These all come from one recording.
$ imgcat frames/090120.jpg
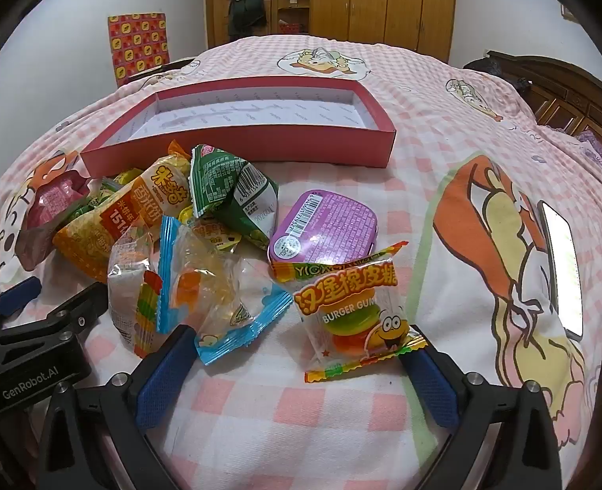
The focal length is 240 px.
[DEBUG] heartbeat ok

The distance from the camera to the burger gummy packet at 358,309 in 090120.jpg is 79 mm.
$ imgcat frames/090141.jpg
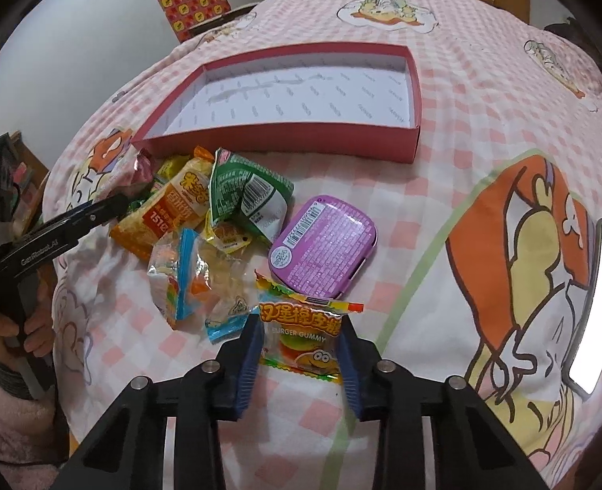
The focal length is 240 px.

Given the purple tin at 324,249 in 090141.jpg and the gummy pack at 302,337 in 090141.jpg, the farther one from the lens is the purple tin.
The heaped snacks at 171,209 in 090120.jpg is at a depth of 128 mm.
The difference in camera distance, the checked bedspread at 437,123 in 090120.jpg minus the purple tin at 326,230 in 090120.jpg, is 118 mm.
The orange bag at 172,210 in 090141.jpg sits 154 mm from the camera.
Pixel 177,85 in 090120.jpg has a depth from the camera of 435 mm.
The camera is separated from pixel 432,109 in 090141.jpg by 174 mm.
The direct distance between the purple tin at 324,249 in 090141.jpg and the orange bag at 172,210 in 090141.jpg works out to 110 mm.
